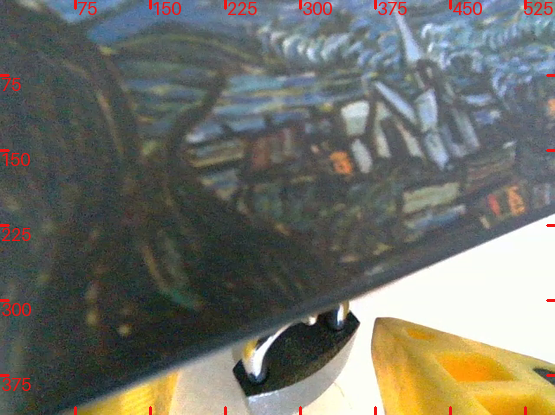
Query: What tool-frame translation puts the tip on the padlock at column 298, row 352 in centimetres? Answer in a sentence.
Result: To touch the padlock at column 298, row 352, the robot must shift its gripper 0.7 cm to the right, 0.8 cm down and 0.2 cm forward.
